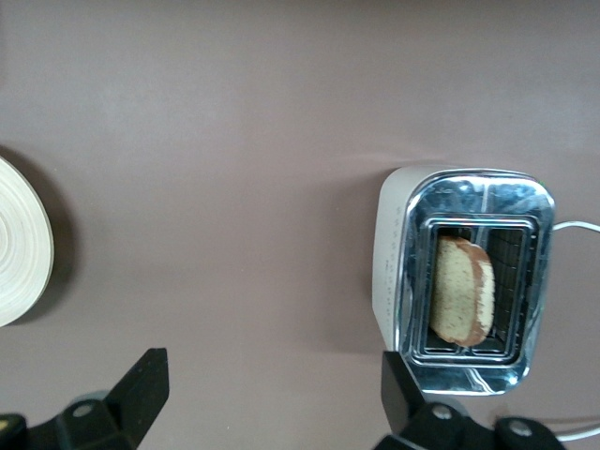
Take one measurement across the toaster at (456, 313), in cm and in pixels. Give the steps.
Physical span ~ 24.5 cm
Edge pixels: (449, 393), (469, 169)
Span in the image = sqrt((469 - 449)**2 + (393 - 169)**2) = 225 px
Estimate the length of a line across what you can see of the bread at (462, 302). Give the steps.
Physical span ~ 10.2 cm
Edge pixels: (458, 344), (468, 242)
Span in the image = sqrt((468 - 458)**2 + (344 - 242)**2) = 102 px
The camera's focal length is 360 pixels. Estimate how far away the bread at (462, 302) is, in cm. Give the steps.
Distance from the camera = focal length * physical span / span in the image = 360 * 10.2 / 102 = 36.0 cm
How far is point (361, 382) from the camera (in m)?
0.60
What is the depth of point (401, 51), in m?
0.50
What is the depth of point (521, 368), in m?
0.39
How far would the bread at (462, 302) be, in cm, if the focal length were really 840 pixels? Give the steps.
Distance from the camera = focal length * physical span / span in the image = 840 * 10.2 / 102 = 84.0 cm
